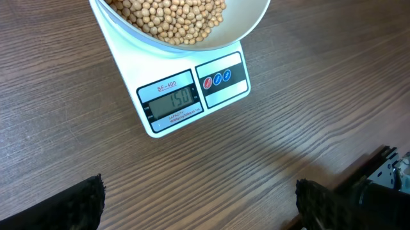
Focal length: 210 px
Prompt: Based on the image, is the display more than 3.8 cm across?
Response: No.

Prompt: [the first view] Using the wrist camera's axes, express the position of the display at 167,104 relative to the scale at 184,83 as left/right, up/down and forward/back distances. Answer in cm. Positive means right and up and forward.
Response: -1.9, -2.6, -0.4

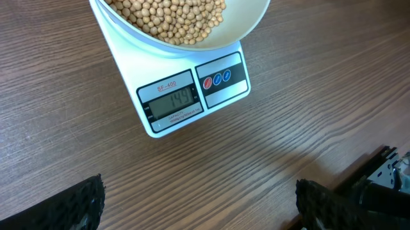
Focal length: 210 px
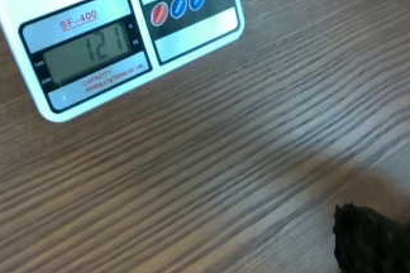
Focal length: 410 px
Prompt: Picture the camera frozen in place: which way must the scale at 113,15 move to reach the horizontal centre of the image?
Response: right

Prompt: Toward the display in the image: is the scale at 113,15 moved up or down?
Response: down

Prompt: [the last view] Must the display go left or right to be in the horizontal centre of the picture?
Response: right

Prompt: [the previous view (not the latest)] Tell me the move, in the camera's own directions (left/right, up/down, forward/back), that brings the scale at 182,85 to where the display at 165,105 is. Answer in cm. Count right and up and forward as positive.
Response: -1.9, -2.4, -0.5

